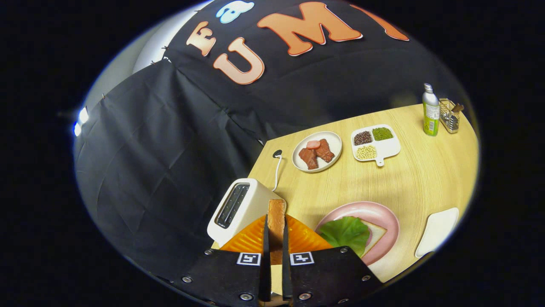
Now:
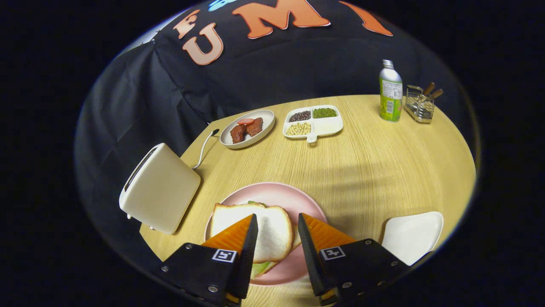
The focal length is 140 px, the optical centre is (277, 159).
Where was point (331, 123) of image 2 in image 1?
[391, 145]
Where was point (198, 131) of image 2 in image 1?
[254, 151]
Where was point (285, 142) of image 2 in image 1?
[357, 164]
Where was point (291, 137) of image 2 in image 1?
[362, 160]
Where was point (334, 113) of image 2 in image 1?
[391, 133]
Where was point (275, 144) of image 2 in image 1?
[348, 167]
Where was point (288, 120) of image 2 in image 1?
[354, 143]
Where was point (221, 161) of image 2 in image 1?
[300, 184]
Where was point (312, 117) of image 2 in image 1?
[374, 138]
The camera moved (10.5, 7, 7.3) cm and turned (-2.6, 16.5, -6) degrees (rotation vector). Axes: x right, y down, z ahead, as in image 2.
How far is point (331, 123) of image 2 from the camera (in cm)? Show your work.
In image 1: (391, 145)
Lens distortion: too large to triangulate
Depth by eye ≈ 33.7 cm
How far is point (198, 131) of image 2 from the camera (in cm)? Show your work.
In image 1: (254, 151)
Lens distortion: too large to triangulate
Depth by eye ≈ 96.5 cm
